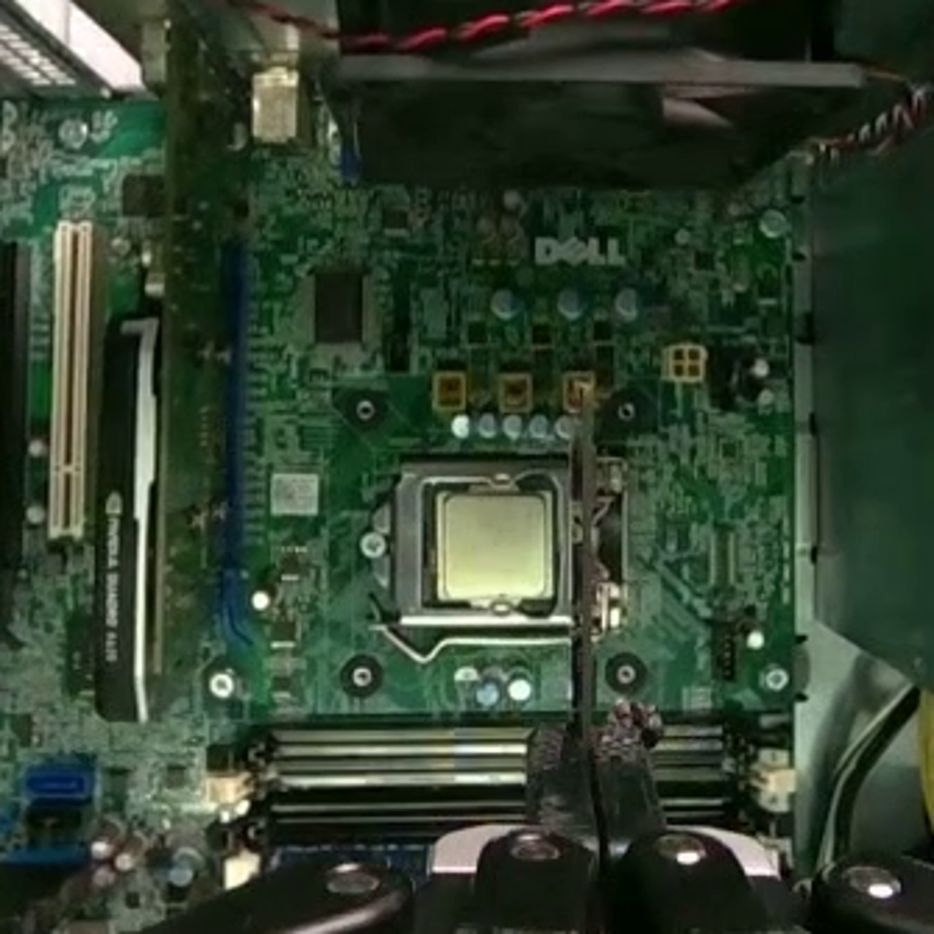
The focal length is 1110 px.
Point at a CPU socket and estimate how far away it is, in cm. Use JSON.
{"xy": [480, 525], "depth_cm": 31.2}
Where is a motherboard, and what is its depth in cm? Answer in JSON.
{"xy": [271, 400], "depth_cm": 31.7}
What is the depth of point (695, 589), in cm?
32.1
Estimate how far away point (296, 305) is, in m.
0.32
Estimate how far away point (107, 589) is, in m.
0.24
